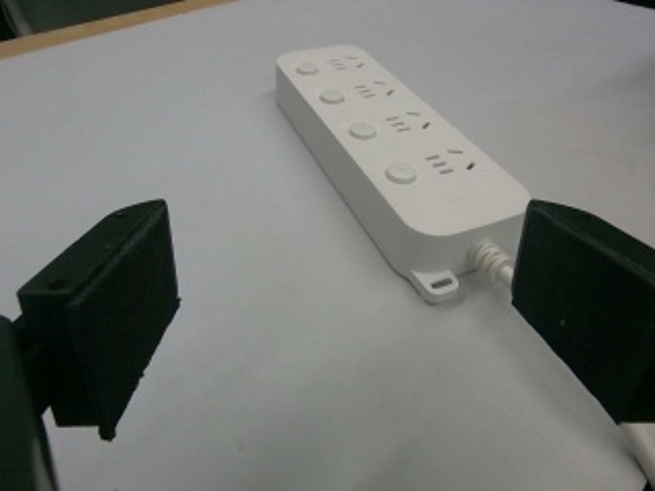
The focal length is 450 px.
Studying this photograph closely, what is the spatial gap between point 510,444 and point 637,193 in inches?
7.40

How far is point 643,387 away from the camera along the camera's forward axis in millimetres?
73

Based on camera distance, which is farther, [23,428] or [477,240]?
[477,240]

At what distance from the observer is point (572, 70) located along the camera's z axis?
0.382 meters

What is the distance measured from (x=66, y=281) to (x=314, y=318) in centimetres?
13.3

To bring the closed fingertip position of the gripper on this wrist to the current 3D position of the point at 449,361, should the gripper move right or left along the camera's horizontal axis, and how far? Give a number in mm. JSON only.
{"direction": "right", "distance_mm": 48}

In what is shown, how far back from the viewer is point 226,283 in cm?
20.8

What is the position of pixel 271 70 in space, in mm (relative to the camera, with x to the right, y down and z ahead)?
(-47, -146, 370)

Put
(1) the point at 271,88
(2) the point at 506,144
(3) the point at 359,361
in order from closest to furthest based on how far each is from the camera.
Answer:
(3) the point at 359,361 < (2) the point at 506,144 < (1) the point at 271,88

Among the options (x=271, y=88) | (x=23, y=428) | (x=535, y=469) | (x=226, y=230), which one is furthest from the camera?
(x=271, y=88)

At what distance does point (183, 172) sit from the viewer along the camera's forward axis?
268 millimetres

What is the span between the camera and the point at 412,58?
39.3cm

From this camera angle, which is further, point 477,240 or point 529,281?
point 477,240

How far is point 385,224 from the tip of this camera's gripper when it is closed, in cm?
10.6

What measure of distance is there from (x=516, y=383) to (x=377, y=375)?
5.5 centimetres

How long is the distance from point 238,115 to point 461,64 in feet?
0.668

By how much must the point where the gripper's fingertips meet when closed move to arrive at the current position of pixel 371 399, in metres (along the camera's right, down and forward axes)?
(0.015, 0.063, 0.062)

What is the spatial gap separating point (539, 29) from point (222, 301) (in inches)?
17.05

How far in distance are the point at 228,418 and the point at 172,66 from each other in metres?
0.317

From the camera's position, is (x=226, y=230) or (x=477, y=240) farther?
(x=226, y=230)

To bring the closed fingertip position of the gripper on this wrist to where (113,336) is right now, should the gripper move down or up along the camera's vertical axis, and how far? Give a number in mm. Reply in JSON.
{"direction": "down", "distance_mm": 20}

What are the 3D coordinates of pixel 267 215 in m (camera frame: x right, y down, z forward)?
(-0.033, -0.016, 0.243)

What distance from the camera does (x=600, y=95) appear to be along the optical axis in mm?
351

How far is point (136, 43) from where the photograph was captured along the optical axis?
40.8cm

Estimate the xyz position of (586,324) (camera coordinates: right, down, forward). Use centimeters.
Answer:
(4.7, 1.4, 8.2)

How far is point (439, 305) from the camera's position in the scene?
7.97 inches

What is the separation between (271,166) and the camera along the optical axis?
0.900 ft
